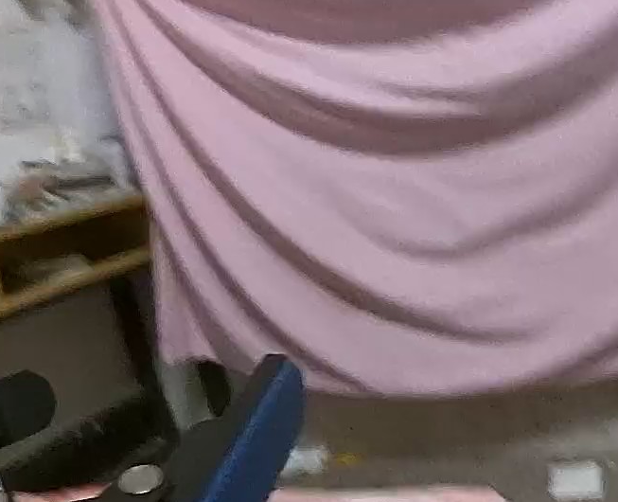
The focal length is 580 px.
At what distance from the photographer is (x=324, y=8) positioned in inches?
42.12

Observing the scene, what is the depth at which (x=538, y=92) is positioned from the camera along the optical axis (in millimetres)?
900

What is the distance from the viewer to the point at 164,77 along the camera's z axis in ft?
4.19

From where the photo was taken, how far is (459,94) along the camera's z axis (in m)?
0.97

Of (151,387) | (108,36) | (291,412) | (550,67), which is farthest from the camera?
(151,387)

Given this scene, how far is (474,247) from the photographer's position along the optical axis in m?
1.01

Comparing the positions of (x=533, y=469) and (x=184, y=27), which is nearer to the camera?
(x=533, y=469)

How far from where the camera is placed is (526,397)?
110.2 centimetres

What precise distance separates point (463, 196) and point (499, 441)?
1.799 ft

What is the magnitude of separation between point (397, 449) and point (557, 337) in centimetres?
53.4

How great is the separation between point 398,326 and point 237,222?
1.332 feet

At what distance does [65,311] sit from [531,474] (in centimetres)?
124.1

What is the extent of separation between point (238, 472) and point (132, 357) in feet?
5.61

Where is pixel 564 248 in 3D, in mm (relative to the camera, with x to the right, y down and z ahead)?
(433, -1, 925)

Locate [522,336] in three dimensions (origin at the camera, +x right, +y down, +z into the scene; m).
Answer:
(0.371, 0.156, 0.972)

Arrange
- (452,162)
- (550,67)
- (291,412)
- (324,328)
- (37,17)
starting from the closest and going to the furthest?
(291,412)
(550,67)
(452,162)
(324,328)
(37,17)

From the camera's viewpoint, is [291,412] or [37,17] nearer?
[291,412]

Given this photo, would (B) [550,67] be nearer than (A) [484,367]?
Yes

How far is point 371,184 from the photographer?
1.10 m

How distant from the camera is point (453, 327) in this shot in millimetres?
1035

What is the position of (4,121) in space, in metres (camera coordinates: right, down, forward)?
(-0.840, -0.310, 1.383)

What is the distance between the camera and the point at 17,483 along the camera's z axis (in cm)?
125.6

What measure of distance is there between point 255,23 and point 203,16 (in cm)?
14.8
